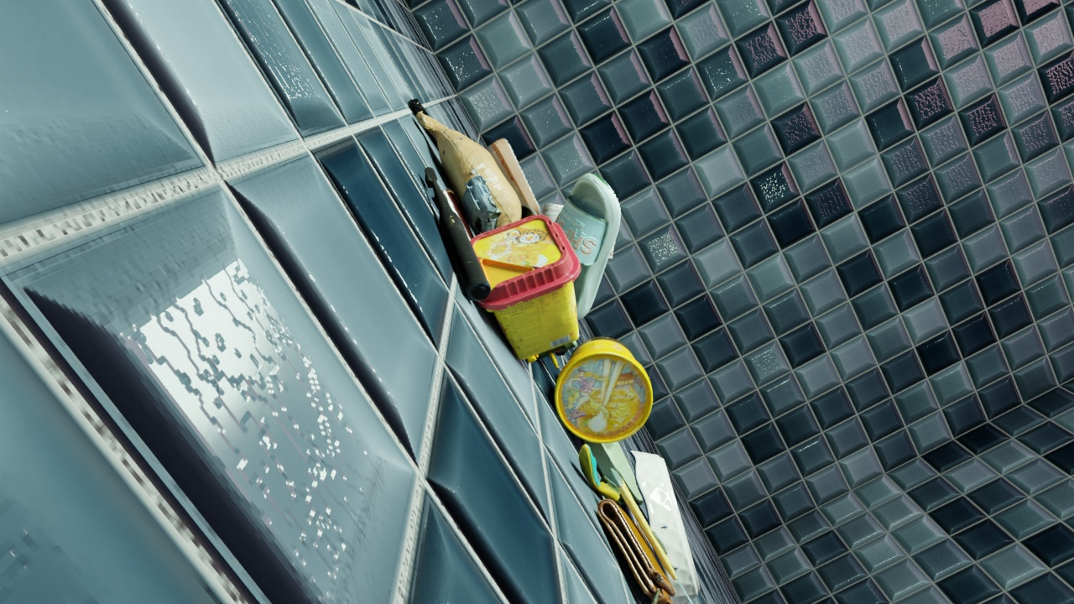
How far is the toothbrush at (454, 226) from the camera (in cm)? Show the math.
Opposite edges: (429, 167), (481, 300)
Actual size across the line of sight ≈ 15.4 cm
Size in the image = √((481 − 429)² + (300 − 167)²) = 143 px
Focal length ≈ 770 px
Depth = focal length × actual size ÷ size in the image = 770 × 15.4 ÷ 143 = 82.9 cm
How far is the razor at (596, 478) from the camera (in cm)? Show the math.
Opposite edges: (581, 447), (617, 500)
Actual size across the line of sight ≈ 7.5 cm
Size in the image = √((617 − 581)² + (500 − 447)²) = 64 px
Depth = focal length × actual size ÷ size in the image = 770 × 7.5 ÷ 64 = 90.2 cm
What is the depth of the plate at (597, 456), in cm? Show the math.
Opposite edges: (590, 375), (606, 498)
Actual size across the line of sight ≈ 18.1 cm
Size in the image = √((606 − 590)² + (498 − 375)²) = 124 px
Depth = focal length × actual size ÷ size in the image = 770 × 18.1 ÷ 124 = 112.4 cm
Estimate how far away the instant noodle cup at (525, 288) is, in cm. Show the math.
Opposite edges: (531, 215), (530, 362)
Actual size across the line of sight ≈ 16.3 cm
Size in the image = √((531 − 530)² + (362 − 215)²) = 147 px
Depth = focal length × actual size ÷ size in the image = 770 × 16.3 ÷ 147 = 85.4 cm
